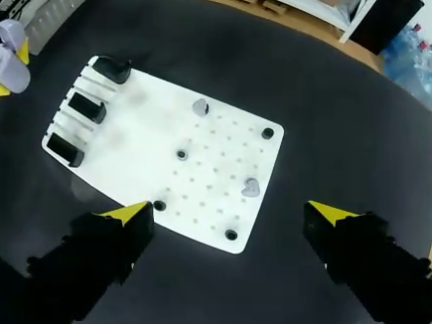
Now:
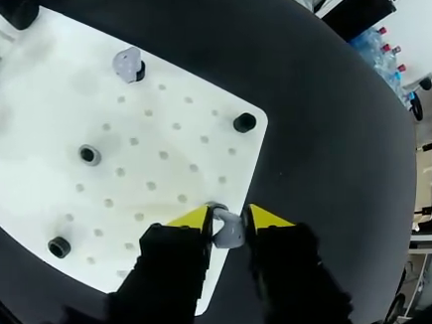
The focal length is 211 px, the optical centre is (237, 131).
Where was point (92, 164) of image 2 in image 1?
[183, 159]
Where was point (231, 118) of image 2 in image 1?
[260, 131]
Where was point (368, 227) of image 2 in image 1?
[376, 209]
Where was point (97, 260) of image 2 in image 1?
[181, 213]
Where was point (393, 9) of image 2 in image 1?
[422, 4]
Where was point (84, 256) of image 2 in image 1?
[174, 211]
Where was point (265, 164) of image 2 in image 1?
[284, 158]
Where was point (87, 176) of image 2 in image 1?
[180, 166]
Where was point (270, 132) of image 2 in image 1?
[287, 138]
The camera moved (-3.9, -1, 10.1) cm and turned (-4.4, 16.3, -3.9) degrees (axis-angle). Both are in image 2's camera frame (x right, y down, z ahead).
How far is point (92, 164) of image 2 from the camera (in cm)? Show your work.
In image 1: (183, 159)
Lens distortion: too large to triangulate
Estimated depth ≈ 9.7 cm
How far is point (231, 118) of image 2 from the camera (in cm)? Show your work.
In image 1: (260, 131)
Lens distortion: small
With the camera's turn undone = (260, 131) rotated by (4.4, -16.3, 3.9) degrees = (200, 114)
Disparity in x = 200 - 231 = -31 px
Pixels from centre = 200 - 237 = -37 px
Depth = (focal length · move right - pixels from centre · move ahead) / disparity = (211 · (-3.9) - (-37) · 10.1) / (-31) = (-822.9 - (-373.7)) / (-31) = -449.2 / (-31) = 14.5 cm
